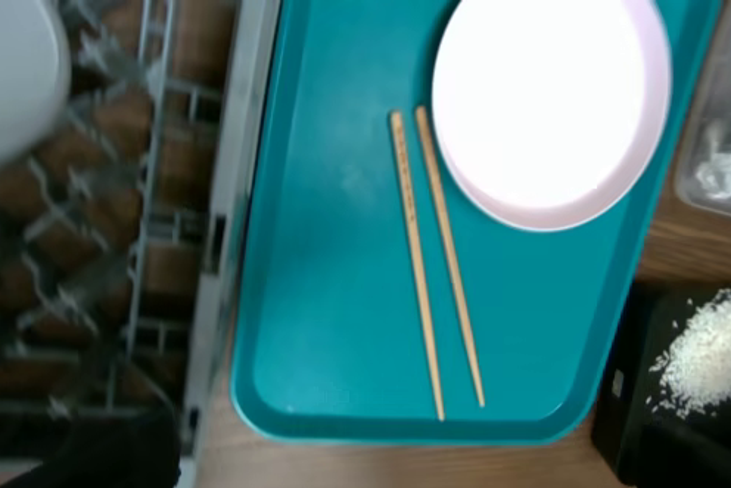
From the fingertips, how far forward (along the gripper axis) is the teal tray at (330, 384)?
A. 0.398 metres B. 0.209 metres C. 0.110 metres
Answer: B.
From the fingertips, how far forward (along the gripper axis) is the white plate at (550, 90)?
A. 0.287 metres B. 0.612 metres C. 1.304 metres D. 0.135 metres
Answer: A.
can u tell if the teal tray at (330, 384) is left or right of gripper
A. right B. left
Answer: B.
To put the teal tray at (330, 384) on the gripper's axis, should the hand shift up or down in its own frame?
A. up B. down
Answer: B.
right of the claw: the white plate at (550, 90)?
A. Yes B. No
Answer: A.
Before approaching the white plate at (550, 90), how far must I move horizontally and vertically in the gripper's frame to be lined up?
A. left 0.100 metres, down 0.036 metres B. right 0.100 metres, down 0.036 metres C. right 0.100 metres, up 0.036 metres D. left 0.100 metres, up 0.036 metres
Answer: C.
